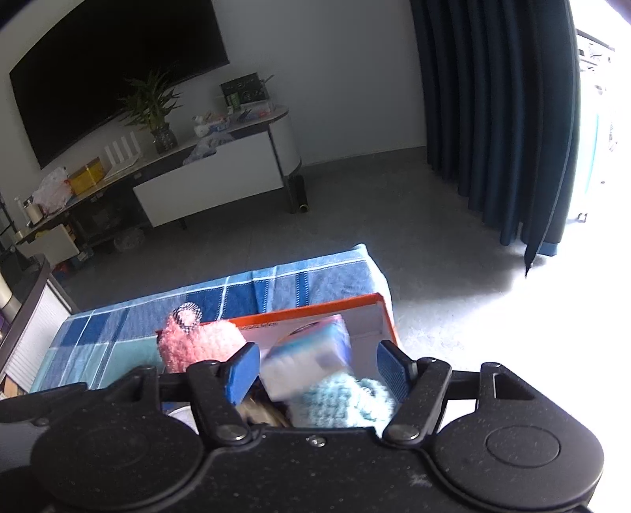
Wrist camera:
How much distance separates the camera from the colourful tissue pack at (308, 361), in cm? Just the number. 13.6
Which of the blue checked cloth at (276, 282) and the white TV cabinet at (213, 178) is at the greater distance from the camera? white TV cabinet
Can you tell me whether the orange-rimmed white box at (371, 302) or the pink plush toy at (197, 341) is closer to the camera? pink plush toy
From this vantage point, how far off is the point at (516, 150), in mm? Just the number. 628
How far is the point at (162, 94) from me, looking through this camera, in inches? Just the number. 39.4
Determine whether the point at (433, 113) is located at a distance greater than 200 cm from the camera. No.
